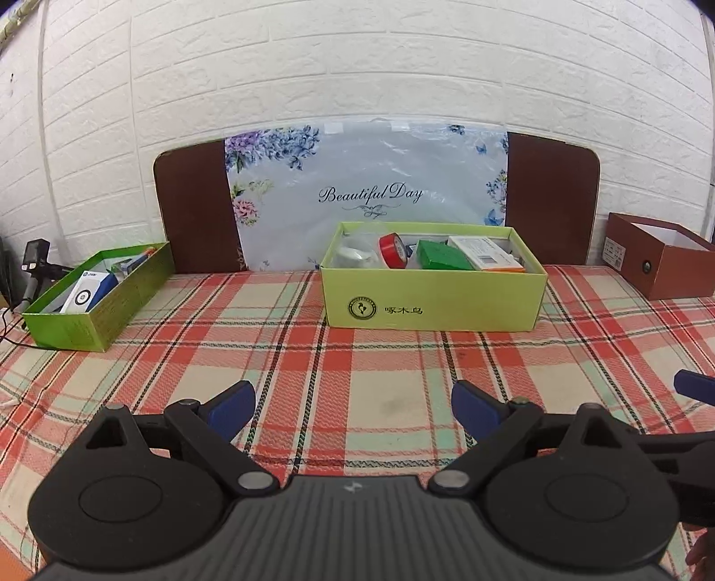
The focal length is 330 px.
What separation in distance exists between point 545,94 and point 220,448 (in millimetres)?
662

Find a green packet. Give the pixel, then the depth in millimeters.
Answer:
(443, 255), 399 millimeters

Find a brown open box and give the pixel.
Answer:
[657, 262]

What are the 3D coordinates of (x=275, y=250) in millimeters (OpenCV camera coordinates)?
(-141, -95, 588)

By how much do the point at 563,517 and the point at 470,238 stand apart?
1.508 feet

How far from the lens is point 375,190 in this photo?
52.5cm

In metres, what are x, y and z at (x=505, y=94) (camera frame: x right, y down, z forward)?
(0.262, -0.356, 0.446)

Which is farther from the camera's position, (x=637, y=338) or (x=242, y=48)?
(x=242, y=48)

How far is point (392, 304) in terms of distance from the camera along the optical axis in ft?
1.307

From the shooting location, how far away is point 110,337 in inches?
16.06

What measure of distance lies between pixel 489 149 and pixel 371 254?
0.277 metres

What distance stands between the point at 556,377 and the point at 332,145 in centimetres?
46.3

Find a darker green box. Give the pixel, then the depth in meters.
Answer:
[96,297], 0.413 meters

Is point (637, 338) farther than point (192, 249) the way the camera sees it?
No

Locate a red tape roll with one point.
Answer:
(393,250)

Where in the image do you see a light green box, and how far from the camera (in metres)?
(434, 304), 0.391 metres

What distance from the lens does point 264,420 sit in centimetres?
30.5

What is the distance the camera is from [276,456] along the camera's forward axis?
0.880 feet

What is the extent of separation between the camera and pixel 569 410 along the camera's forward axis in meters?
0.279

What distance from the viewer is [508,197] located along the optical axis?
1.695ft

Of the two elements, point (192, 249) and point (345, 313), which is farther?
point (192, 249)

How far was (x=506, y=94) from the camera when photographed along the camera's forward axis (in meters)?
0.444
